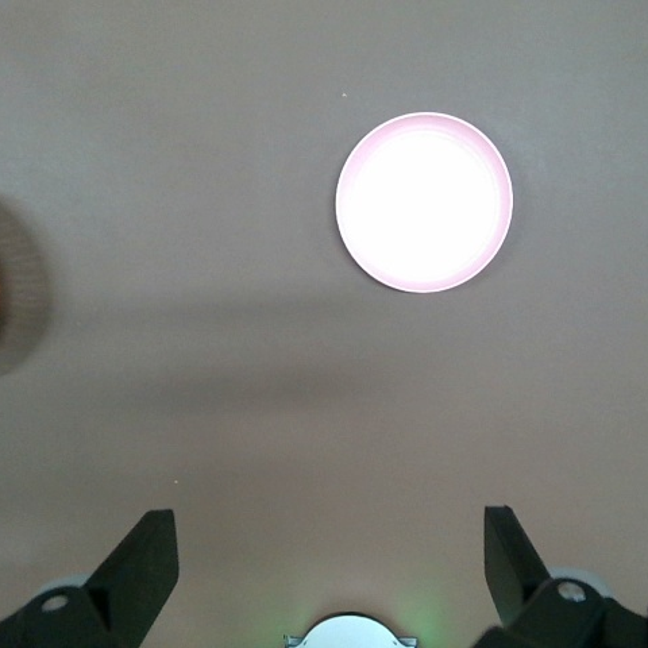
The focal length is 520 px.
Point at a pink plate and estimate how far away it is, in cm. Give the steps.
Location: (423, 203)
Endpoints: (424, 112), (424, 292)
Size in pixels = 292 - 112 = 180 px
Real size: about 19.7 cm
Distance = focal length * real size / size in pixels = 520 * 19.7 / 180 = 56.9 cm
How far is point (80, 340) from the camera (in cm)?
65.0
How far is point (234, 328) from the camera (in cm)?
64.1
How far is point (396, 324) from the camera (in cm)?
63.3
